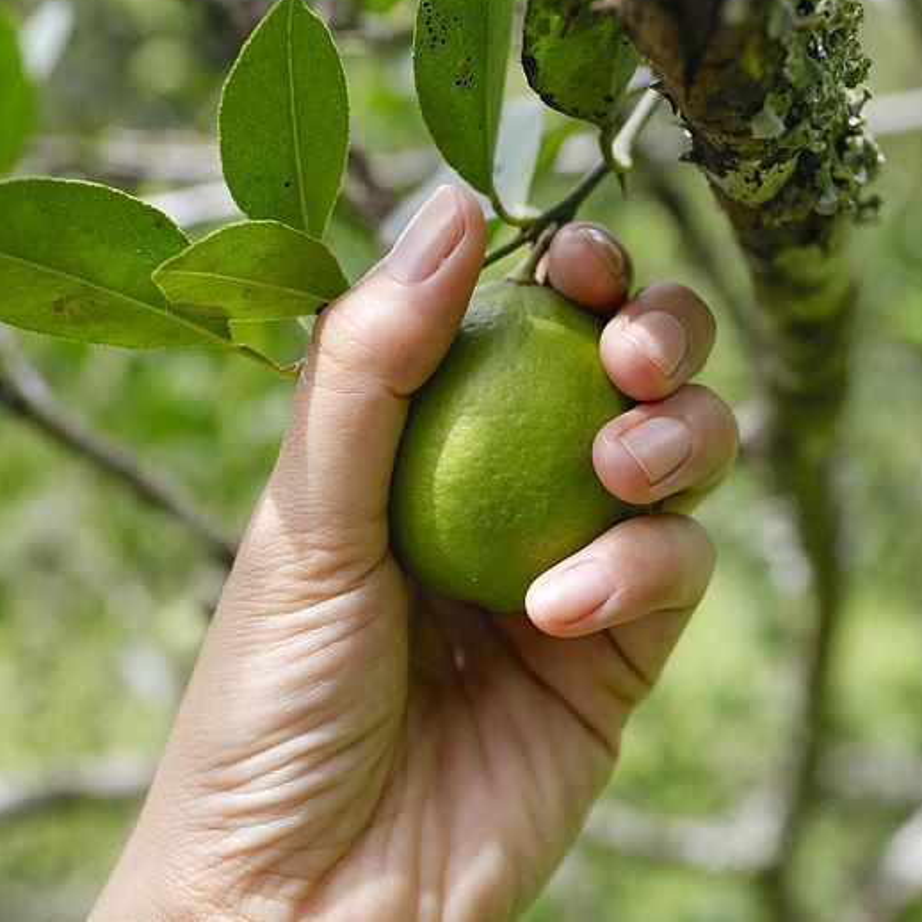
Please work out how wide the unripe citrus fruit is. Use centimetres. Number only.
4.6

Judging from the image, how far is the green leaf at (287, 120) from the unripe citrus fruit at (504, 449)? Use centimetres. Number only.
7.1

